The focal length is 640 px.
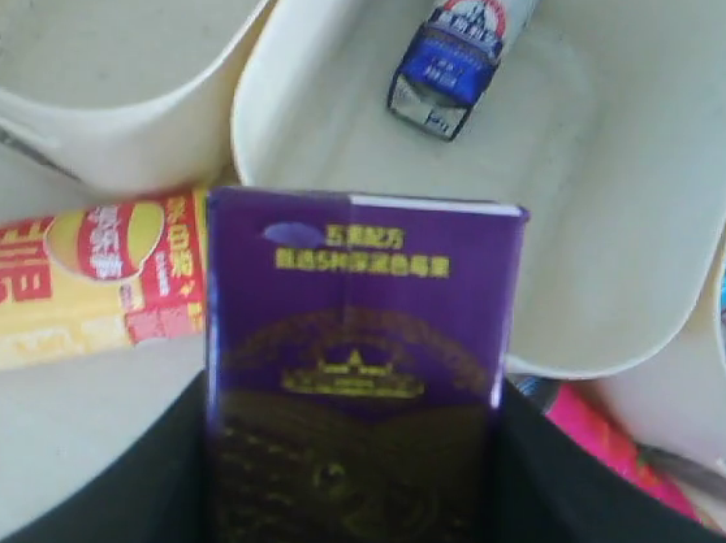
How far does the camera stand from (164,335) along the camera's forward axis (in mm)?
292

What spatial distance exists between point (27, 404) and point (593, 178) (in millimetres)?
321

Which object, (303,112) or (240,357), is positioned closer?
(240,357)

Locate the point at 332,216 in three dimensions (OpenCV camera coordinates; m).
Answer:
(-0.004, -0.007, 0.085)

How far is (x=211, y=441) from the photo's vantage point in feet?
0.301

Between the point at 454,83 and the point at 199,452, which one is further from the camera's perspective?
the point at 454,83

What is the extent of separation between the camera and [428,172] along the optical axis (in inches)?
14.73

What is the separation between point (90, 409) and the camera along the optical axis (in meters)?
0.324

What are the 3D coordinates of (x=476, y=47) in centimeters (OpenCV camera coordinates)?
(6.0, -11.9, 33.9)

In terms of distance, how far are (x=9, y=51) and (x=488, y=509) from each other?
1.228 feet

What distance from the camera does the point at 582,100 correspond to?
0.399m

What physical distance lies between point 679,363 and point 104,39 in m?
0.339

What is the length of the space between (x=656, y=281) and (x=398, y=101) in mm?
173

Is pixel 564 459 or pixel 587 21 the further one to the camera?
pixel 587 21

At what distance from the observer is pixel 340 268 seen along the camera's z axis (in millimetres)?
87

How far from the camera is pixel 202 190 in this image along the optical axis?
0.305m

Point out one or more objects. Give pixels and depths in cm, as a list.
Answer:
- small dark purple boxy carton (361, 322): 8.9 cm

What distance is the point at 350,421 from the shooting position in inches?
3.66
